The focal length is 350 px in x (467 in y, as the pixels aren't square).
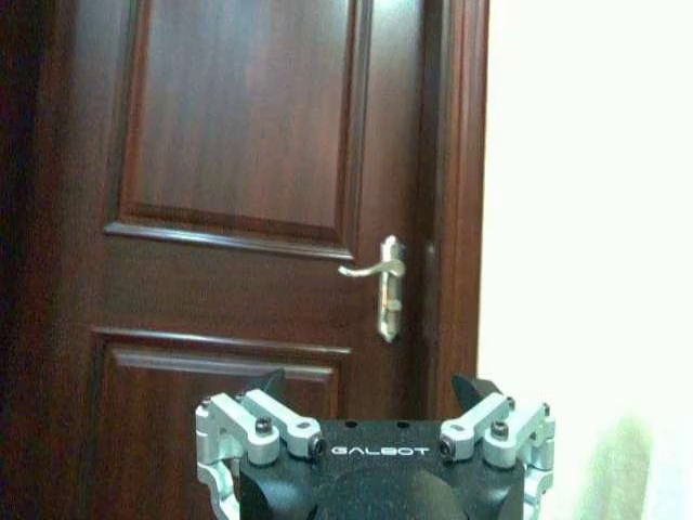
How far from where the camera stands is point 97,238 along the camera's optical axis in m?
0.612

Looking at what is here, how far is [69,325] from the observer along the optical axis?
597mm

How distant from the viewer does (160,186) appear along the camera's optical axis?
0.635 m

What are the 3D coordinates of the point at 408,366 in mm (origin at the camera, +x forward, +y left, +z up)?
(661, -105, -146)

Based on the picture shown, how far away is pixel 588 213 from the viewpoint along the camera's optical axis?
0.627 meters

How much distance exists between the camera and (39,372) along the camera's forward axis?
0.586m

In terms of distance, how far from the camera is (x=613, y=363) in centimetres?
61.5

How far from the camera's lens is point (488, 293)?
59.4 centimetres

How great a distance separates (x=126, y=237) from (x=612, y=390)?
0.874 m

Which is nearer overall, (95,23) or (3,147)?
(3,147)

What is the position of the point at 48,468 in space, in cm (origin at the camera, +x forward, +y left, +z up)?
(58.0, 50.4, -25.5)

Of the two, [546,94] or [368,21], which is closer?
[546,94]

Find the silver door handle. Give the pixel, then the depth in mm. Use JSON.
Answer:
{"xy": [390, 268], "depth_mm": 637}

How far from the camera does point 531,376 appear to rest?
0.595 meters

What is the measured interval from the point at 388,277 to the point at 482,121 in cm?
25.8

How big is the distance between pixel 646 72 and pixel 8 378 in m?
1.190

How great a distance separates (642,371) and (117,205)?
0.953 metres
